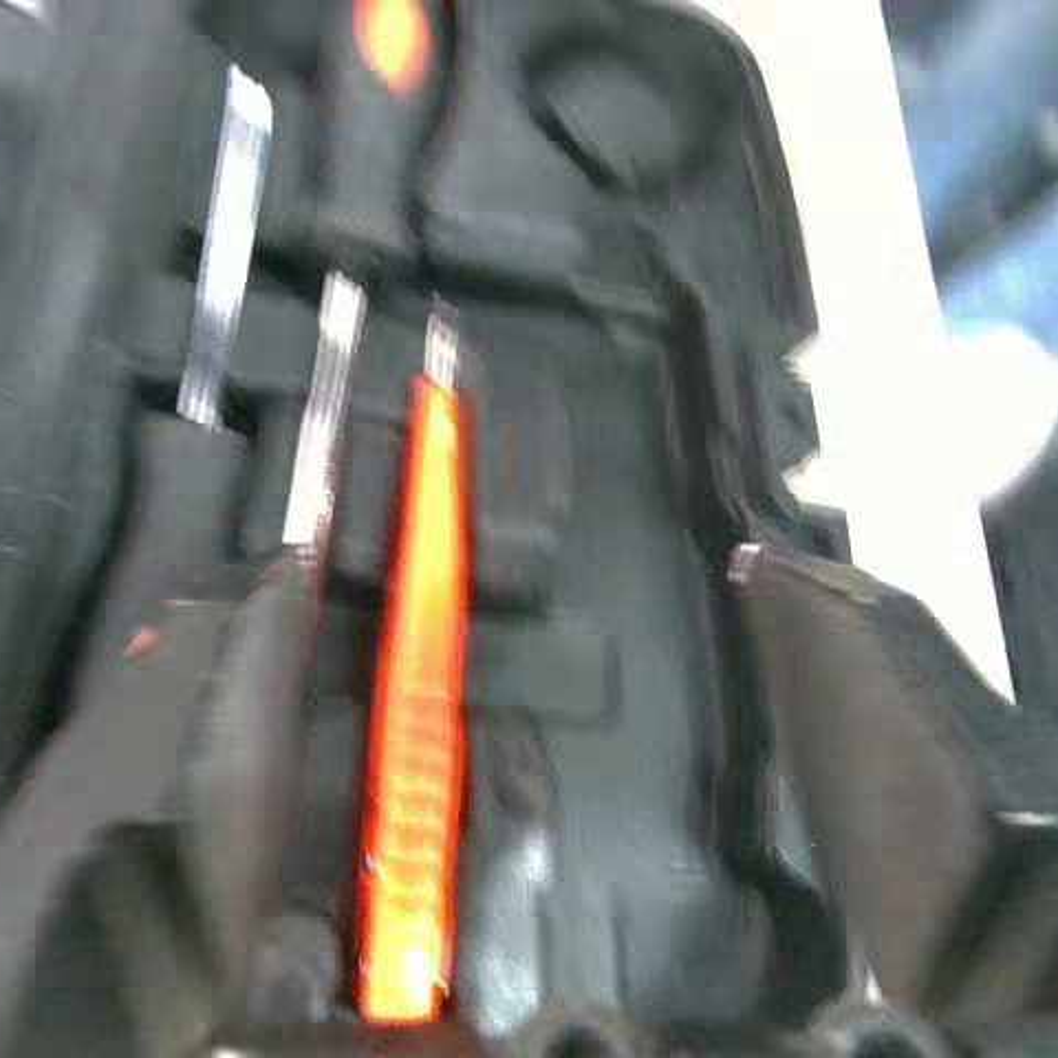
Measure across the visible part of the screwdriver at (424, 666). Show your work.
True size ≈ 1.3 cm
Opposite edges: (381, 664), (462, 668)
Apparent size = √((462 − 381)² + (668 − 664)²) = 81 px
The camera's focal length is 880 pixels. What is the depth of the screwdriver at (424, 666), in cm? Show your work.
Distance = focal length × true size ÷ apparent size = 880 × 1.3 ÷ 81 = 14.1 cm
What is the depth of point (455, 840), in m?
0.13
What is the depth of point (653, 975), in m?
0.14
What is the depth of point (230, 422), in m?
0.15
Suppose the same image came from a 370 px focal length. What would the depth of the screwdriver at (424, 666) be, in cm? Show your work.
Distance = focal length × true size ÷ apparent size = 370 × 1.3 ÷ 81 = 5.9 cm
